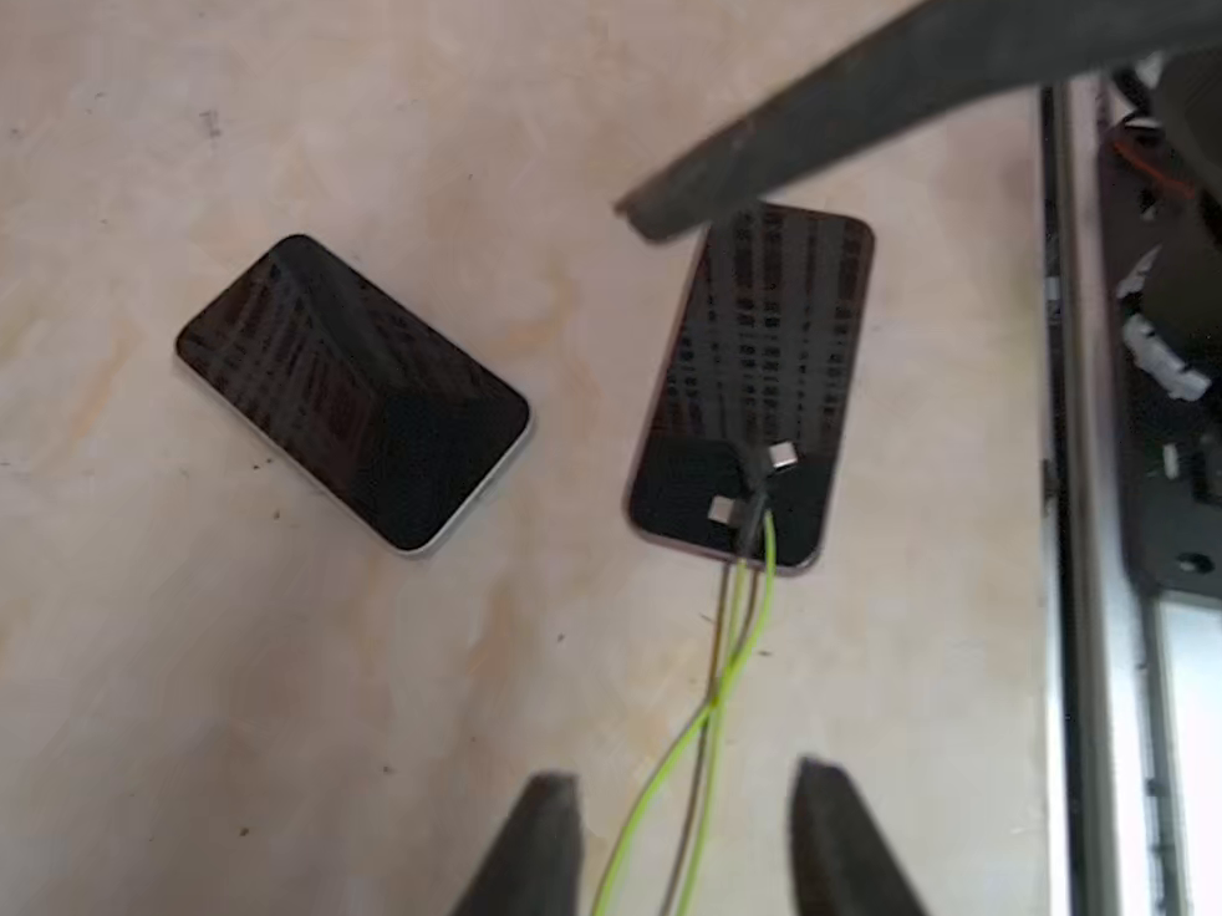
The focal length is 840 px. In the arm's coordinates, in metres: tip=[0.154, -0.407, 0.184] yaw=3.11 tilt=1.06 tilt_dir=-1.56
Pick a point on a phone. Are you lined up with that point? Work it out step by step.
Phone: pixel (356, 387)
Where the gripper would land if lowered vertically: (722, 894)
Gap right in the picture ~ -0.139 m
Gap up in the picture ~ 0.159 m
Picture right, in the arm's axes = (cos(yaw), sin(yaw)) = (cos(3.11), sin(3.11)) = (-1.000, 0.032)
Picture up, in the arm's axes = (-sin(yaw), cos(yaw)) = (-0.032, -1.000)
Move = gap right * picture right + gap up * picture up = -0.139 * (-1.000, 0.032) + 0.159 * (-0.032, -1.000) = (0.134, -0.163) m
New position = tip + move = (0.154, -0.407) + (0.134, -0.163) = (0.288, -0.570) m
Length of the move = sqrt(0.134**2 + (-0.163)**2) = 0.211 m
Lined up (within 0.02 m)? 0.211 >= 0.02, so no
